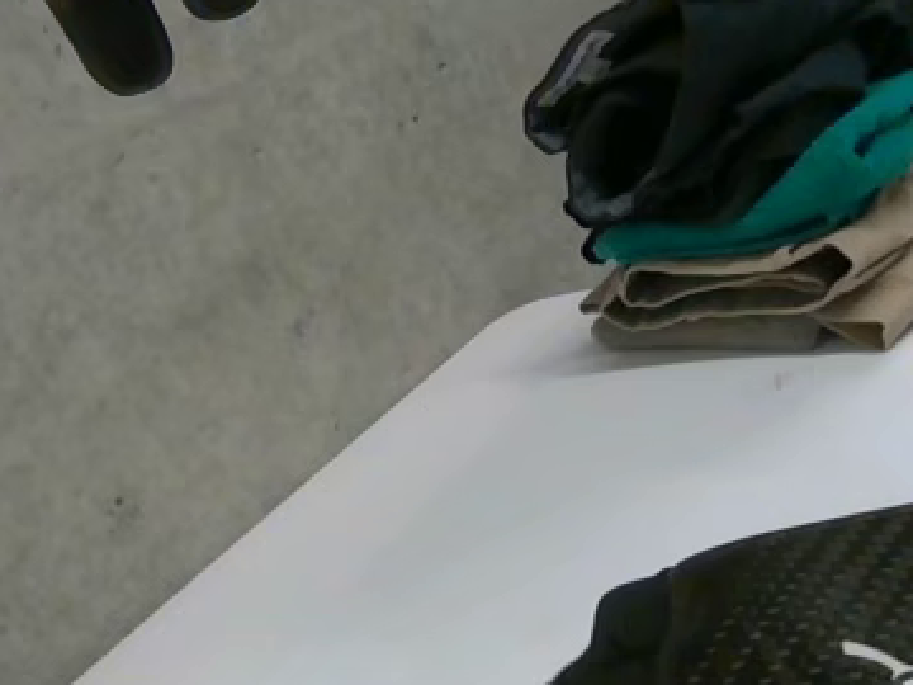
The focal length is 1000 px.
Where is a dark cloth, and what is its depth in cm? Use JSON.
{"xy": [680, 100], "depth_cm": 55.6}
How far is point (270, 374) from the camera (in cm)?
78.5
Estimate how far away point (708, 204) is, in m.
0.59
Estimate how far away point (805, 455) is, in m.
0.50
